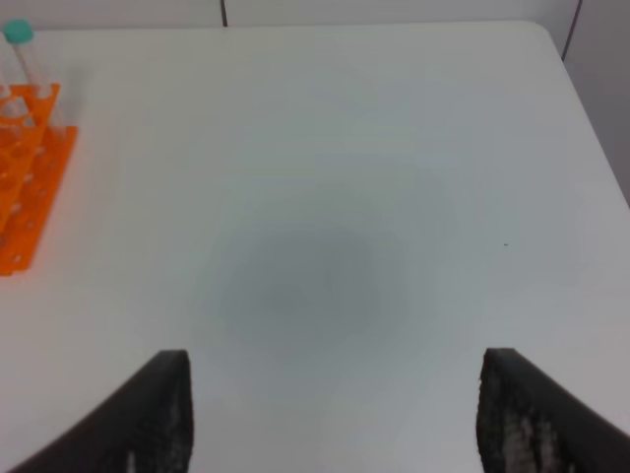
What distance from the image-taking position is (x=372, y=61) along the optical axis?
0.631 m

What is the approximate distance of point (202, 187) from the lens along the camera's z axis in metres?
0.509

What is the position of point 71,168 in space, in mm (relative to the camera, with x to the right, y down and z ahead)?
(-213, -59, 524)

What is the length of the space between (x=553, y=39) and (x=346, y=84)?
0.886 feet

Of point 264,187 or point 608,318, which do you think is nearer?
point 608,318

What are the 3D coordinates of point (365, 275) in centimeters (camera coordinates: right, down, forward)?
(3.6, 2.8, 44.5)

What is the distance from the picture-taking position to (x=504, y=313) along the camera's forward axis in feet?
1.381

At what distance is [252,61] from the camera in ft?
2.075

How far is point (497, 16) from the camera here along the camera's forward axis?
676mm

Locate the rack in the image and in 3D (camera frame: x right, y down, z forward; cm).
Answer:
(25,188), at (-23.2, -3.8, 48.0)

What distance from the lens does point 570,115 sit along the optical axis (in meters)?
0.569

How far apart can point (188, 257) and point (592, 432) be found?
396 mm

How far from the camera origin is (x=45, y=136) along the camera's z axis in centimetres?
51.2

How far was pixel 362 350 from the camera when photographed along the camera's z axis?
0.403 metres

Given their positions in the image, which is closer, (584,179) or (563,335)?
(563,335)

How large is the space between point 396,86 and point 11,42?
0.344 metres

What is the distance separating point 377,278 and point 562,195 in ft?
0.586

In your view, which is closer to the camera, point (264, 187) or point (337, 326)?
point (337, 326)
